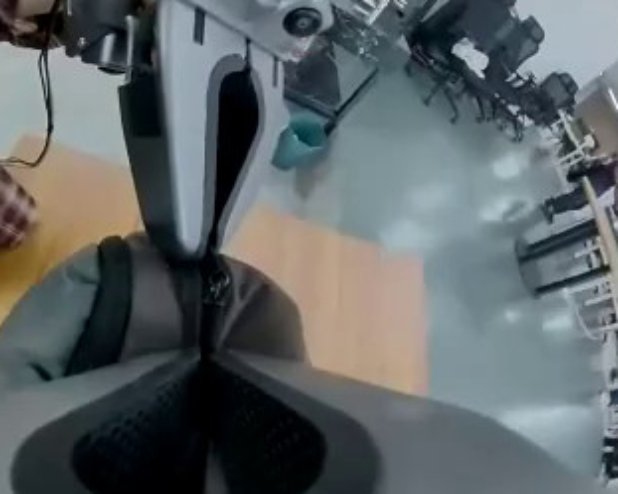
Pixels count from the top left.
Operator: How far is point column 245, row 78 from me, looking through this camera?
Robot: Maybe 12.4 centimeters.
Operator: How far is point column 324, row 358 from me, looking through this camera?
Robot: Maybe 59.9 centimeters.
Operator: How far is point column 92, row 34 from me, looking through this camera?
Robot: Maybe 9.9 centimeters.
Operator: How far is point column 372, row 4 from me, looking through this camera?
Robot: Maybe 136.9 centimeters.
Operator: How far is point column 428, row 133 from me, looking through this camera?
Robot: Maybe 236.9 centimeters.
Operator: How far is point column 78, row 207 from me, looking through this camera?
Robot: Maybe 41.0 centimeters.
